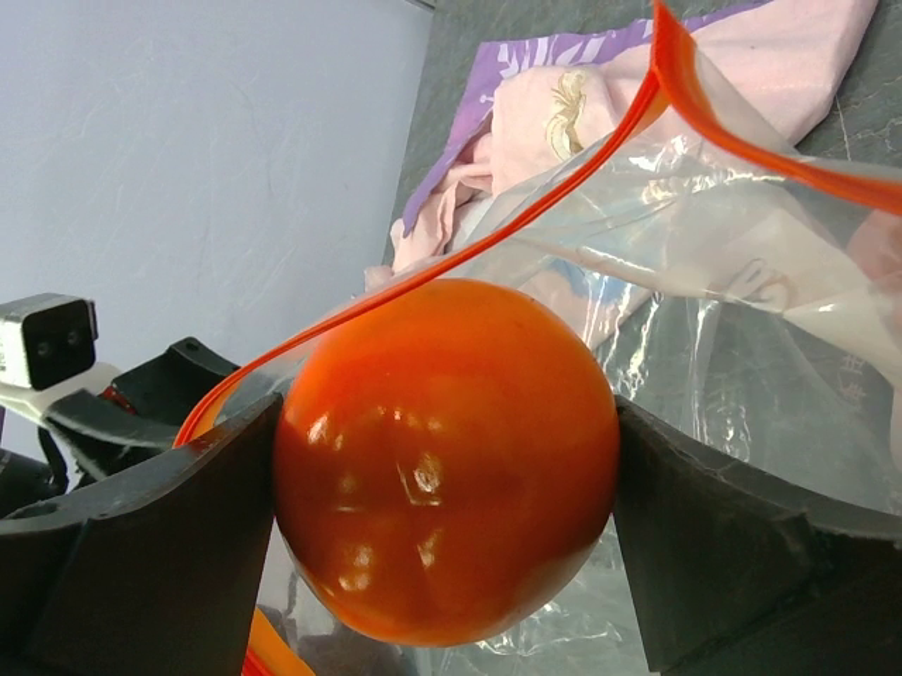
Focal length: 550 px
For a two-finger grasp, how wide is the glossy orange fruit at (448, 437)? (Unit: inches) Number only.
3.0
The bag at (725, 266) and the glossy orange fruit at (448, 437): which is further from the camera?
bag
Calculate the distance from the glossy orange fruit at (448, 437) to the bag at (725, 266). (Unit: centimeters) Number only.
17.9
